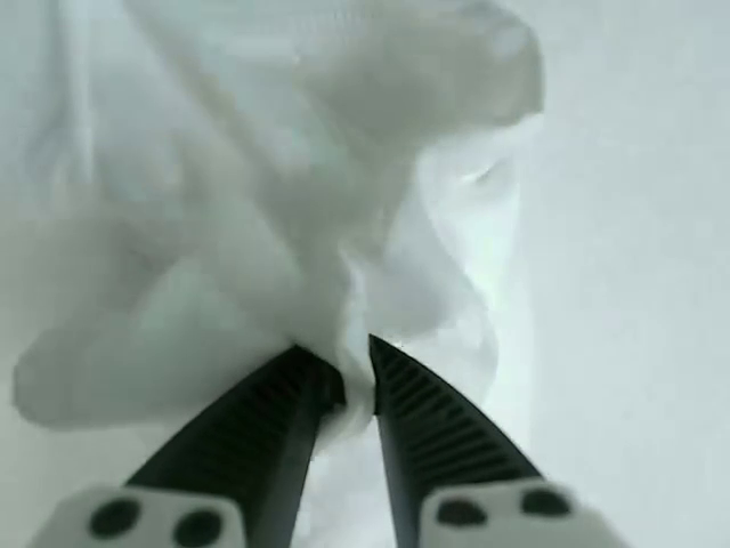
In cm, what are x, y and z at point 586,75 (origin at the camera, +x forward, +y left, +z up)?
(16.4, -6.6, 6.3)

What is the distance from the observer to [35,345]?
15.2 cm

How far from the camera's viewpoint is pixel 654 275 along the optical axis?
179mm

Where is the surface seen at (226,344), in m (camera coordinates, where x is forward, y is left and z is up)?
(0.148, 0.043, -0.020)

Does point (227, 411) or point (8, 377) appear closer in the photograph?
point (227, 411)

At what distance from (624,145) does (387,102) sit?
80 mm

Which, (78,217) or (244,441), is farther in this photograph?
(78,217)

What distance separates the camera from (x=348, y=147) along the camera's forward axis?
156mm

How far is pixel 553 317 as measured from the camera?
0.18 meters

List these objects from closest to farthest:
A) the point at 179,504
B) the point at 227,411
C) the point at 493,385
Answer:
the point at 179,504
the point at 227,411
the point at 493,385

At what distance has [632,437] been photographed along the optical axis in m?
0.19

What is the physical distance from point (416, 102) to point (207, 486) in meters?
0.12

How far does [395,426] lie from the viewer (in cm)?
10.0

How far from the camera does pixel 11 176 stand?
0.482 feet

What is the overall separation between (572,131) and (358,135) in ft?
0.23

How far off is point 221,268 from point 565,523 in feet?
0.36

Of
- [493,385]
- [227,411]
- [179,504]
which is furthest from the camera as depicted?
[493,385]

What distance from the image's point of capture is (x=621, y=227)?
0.17 meters

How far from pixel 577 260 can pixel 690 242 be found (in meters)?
0.04

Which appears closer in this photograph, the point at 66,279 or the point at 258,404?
the point at 258,404

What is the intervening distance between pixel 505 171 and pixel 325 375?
0.292ft

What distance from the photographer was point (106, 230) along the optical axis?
15.0 cm

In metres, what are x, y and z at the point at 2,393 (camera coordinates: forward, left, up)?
(0.155, 0.113, -0.036)
